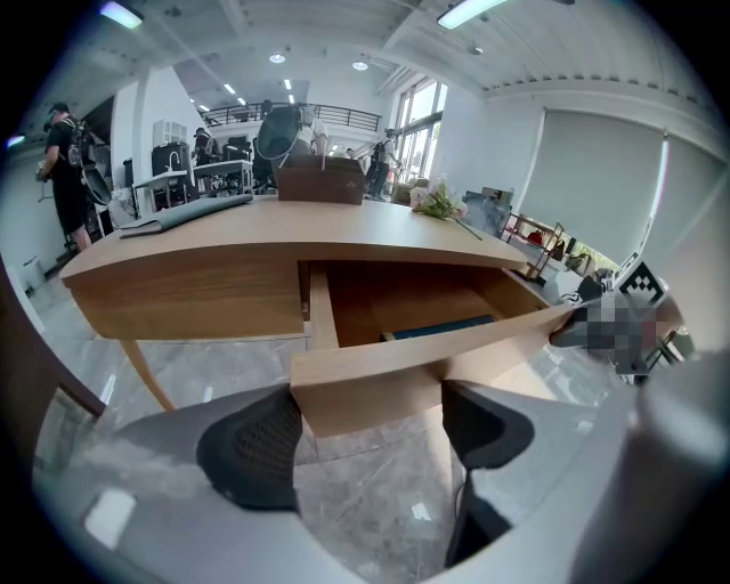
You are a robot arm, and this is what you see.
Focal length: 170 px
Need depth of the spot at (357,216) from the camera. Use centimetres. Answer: 24.2
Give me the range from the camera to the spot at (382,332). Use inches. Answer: 8.2
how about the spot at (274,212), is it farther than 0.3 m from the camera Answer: No.
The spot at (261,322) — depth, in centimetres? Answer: 18.1
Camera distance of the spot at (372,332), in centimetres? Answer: 20.5
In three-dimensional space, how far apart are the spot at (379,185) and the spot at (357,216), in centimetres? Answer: 368.6
